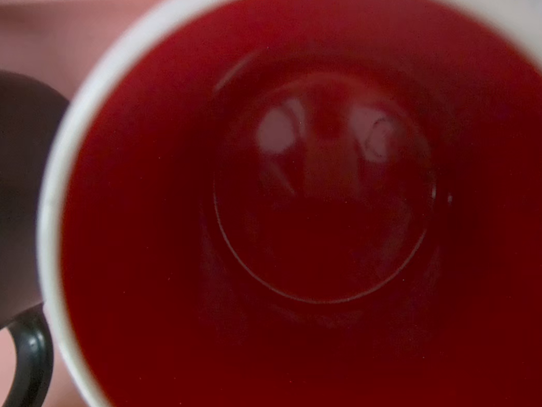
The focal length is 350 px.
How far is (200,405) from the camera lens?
0.217 feet

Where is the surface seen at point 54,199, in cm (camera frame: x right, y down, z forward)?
(-3.2, 0.0, 5.3)

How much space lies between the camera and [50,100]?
0.410 ft

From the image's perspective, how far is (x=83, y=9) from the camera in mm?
119

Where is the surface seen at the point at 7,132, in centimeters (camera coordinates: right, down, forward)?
(-7.4, -1.8, 10.2)

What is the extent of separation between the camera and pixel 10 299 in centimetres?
10.1

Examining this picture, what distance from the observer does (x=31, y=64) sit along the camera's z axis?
0.133 meters

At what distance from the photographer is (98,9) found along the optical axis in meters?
0.119

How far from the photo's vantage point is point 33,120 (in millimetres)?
113

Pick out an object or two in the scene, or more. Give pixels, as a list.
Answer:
- red cup (330,248)

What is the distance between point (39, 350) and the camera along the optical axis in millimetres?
139
